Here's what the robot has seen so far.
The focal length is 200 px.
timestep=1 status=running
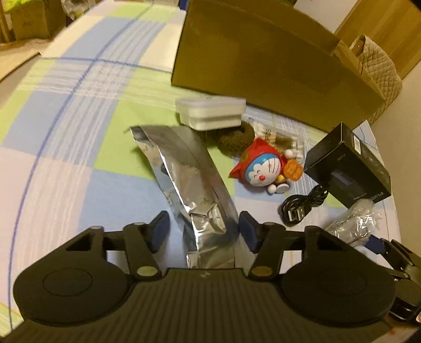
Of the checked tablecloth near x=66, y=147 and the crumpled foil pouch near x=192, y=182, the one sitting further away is the checked tablecloth.
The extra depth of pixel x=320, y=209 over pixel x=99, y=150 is 4.7 centimetres.
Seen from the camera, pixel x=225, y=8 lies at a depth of 14.8 centimetres.
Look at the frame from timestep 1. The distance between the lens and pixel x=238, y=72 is 22.3 centimetres.
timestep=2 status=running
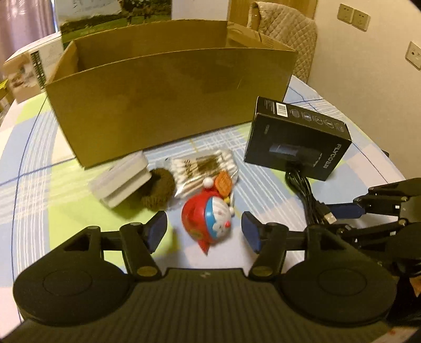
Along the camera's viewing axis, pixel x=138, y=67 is 16.7 centimetres out.
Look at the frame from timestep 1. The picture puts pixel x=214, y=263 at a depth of 11.8 centimetres.
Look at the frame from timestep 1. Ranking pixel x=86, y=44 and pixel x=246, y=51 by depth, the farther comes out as pixel x=86, y=44.
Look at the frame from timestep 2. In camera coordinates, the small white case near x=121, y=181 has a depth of 16.7 centimetres.
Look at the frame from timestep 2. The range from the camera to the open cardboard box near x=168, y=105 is 22.1 centimetres.
